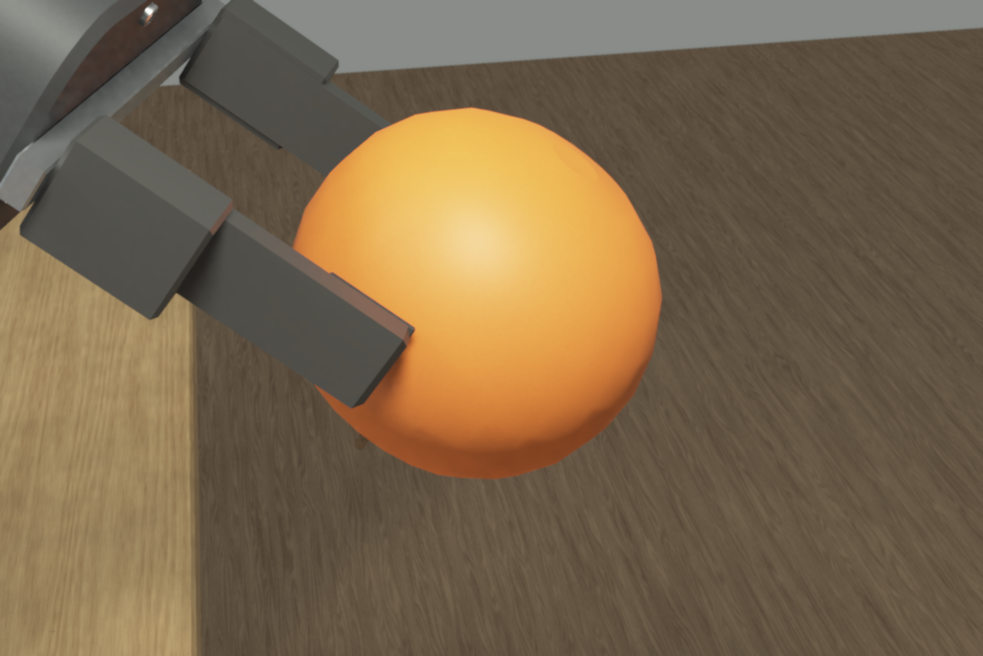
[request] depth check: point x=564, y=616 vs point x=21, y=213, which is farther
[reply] point x=564, y=616
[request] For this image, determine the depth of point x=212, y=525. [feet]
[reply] 8.1
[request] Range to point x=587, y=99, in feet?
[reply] 13.9
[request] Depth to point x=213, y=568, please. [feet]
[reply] 7.8
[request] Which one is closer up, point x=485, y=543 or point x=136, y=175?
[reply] point x=136, y=175
